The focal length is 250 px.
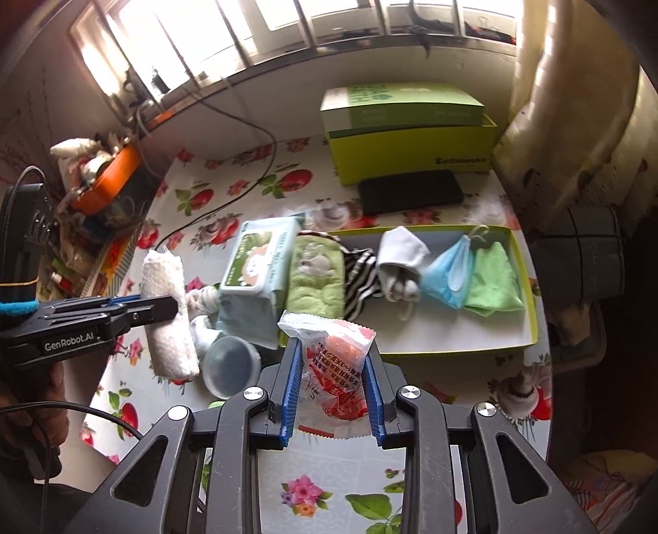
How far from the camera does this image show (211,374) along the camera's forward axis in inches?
9.62

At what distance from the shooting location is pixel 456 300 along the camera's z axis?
0.813ft

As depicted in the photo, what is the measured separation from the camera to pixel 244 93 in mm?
419

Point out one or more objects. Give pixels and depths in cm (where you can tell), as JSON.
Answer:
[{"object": "clear lidded cup", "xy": [230, 366]}, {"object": "green embroidered cloth", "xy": [315, 275], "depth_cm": 27.2}, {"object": "yellow-green box", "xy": [407, 132], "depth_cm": 31.6}, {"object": "white sock", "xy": [399, 255], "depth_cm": 25.4}, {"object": "yellow-green tray", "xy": [488, 332], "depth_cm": 23.9}, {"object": "blue face mask", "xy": [448, 275], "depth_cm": 25.6}]

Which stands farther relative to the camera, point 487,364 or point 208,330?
point 208,330

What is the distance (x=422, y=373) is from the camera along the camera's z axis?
0.246m

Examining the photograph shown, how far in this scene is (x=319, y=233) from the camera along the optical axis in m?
0.280

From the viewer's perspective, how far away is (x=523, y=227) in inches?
15.08

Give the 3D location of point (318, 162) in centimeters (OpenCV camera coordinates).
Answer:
(-2.1, -23.8, 47.7)

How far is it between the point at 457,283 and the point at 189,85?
670mm

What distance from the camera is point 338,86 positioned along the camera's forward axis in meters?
0.398

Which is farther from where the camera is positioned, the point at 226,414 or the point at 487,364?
the point at 487,364

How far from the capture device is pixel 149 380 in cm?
33.0

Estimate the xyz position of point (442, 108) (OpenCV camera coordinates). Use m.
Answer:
(0.162, -0.243, 0.273)

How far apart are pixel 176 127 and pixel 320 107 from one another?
38.3 cm

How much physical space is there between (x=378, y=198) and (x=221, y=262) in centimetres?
27.9

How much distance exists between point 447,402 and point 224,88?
0.679m

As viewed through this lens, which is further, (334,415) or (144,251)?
(144,251)
